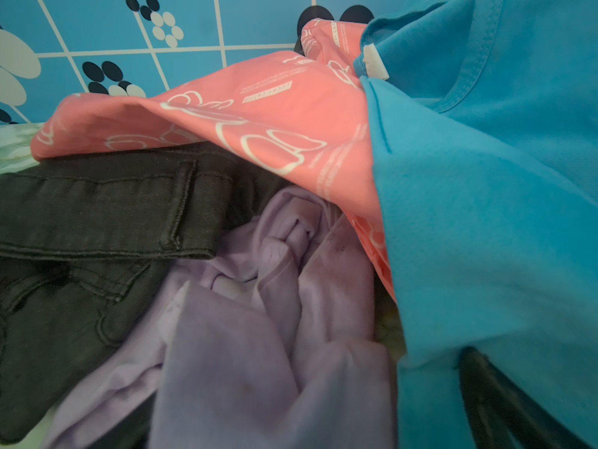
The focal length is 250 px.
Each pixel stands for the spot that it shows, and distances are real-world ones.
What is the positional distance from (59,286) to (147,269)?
0.068 metres

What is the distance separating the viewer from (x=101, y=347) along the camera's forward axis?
0.522 ft

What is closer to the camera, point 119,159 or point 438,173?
point 438,173

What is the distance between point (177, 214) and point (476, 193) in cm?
16.3

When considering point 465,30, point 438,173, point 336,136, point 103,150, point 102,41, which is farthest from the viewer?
point 102,41

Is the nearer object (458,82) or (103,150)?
(458,82)

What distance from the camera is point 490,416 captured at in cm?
7.0

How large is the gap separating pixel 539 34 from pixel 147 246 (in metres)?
0.252

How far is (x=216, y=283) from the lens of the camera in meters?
0.191

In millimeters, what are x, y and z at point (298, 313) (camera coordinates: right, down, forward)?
(1, 48, 146)

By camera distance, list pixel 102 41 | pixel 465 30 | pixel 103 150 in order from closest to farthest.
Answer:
pixel 465 30, pixel 103 150, pixel 102 41

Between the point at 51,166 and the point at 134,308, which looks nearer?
the point at 134,308

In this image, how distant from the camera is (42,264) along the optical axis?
0.654 ft

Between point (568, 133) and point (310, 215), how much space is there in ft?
0.484

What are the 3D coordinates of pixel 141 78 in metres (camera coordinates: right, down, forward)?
(-0.227, -0.202, 0.401)

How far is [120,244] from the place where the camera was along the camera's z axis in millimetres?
172

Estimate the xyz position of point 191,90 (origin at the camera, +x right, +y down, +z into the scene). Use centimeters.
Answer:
(-8.1, -9.8, 20.7)

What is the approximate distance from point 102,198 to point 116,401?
0.116 m

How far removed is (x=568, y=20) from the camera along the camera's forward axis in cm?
10.3

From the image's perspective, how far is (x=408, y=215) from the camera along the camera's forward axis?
7.3cm

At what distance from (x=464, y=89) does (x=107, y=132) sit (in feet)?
0.714

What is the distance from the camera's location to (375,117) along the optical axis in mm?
89

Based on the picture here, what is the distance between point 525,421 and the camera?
2.15 inches
